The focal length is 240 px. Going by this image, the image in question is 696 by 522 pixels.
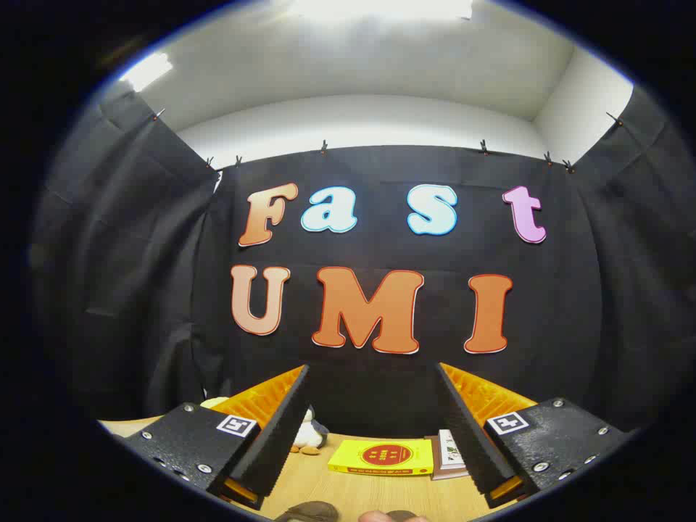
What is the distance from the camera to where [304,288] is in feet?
2.830

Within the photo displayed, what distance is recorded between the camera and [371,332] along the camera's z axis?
2.463 feet

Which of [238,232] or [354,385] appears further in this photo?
[238,232]

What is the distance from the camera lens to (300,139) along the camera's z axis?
1399 millimetres

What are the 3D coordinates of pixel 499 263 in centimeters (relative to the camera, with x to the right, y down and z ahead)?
(51.9, 0.5, 70.5)

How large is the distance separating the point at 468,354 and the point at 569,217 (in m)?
0.778

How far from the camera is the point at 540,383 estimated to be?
0.520m

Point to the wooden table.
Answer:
[368, 489]

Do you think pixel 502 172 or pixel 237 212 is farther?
pixel 237 212

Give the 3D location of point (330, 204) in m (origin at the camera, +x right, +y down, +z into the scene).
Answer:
(-0.076, -0.262, 0.946)

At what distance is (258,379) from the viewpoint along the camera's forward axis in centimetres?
83.0

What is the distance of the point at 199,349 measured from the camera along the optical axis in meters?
0.927

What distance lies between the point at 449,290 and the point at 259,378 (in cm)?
84.9

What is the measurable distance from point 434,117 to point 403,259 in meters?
1.329

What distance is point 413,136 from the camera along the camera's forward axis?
127.6cm

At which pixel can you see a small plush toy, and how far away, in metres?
(309, 433), 0.478 metres

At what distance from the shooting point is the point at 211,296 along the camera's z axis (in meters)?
1.002

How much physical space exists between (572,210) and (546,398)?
0.894 m

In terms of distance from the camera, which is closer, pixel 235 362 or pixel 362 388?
pixel 362 388
